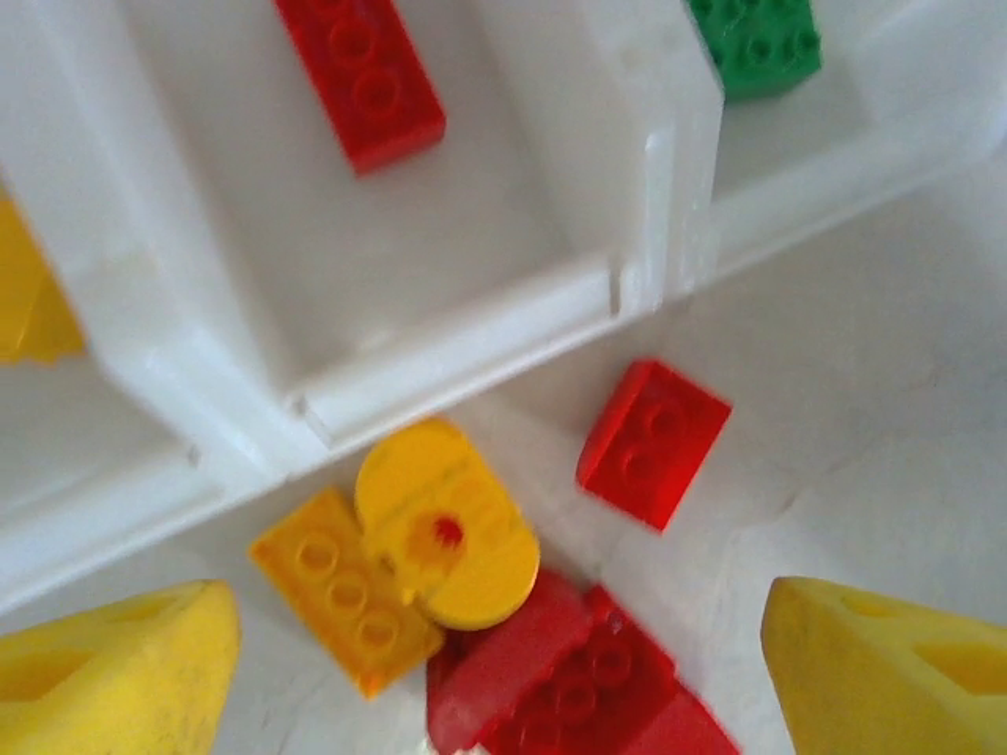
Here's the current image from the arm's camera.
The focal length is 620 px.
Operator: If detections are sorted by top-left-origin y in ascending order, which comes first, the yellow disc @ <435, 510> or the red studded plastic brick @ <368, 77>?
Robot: The red studded plastic brick
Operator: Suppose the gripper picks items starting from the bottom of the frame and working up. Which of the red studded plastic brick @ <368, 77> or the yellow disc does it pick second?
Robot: The red studded plastic brick
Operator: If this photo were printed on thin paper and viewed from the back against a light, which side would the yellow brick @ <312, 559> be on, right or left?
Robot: Right
